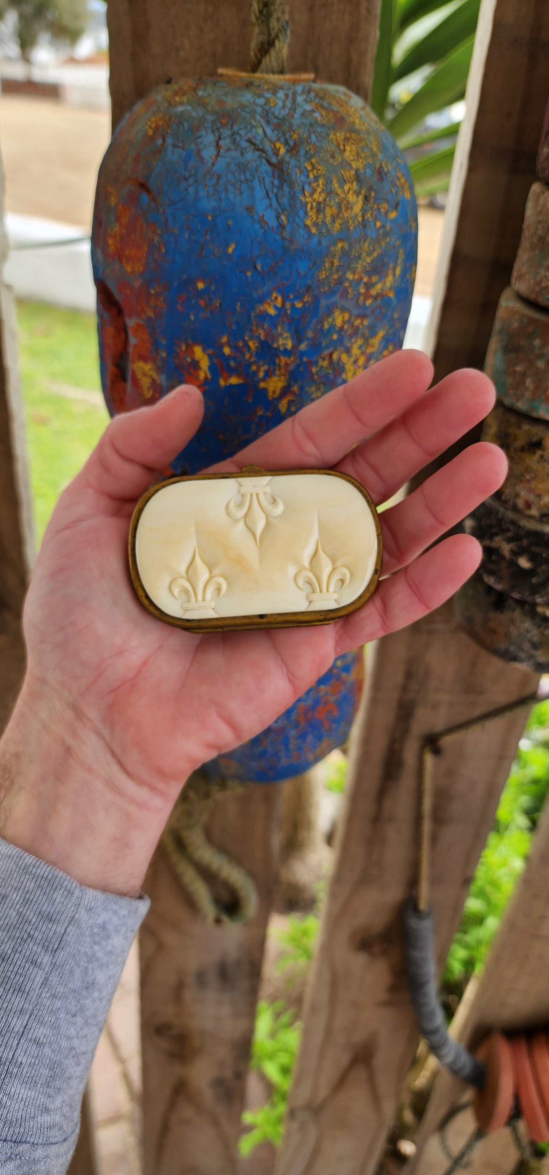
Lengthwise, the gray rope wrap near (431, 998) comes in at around 9.3 centimeters.
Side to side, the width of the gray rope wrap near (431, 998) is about 1.3 centimeters.
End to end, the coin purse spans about 8.1 centimeters.
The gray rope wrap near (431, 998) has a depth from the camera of 45.8 centimeters.
